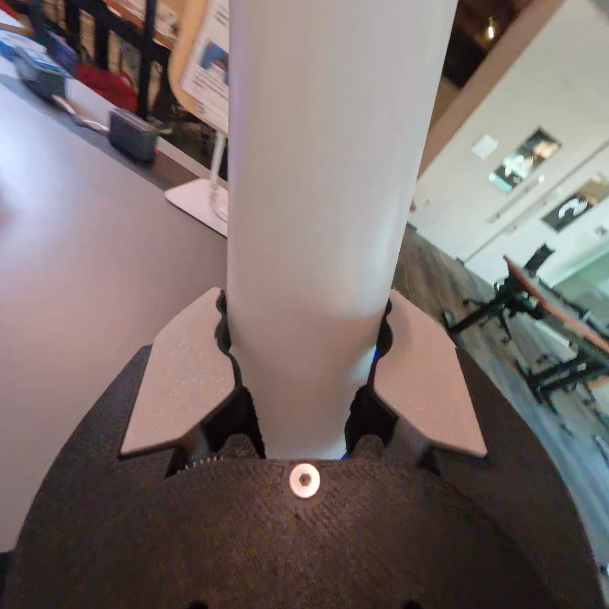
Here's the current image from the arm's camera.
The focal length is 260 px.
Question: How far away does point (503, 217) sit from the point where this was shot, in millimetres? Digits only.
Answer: 4102

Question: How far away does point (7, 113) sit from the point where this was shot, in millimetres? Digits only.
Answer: 414

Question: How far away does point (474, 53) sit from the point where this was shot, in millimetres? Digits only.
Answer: 4801

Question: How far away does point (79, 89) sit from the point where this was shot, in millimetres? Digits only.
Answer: 571

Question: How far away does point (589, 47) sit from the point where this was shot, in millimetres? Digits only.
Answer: 2931

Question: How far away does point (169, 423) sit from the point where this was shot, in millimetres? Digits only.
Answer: 64

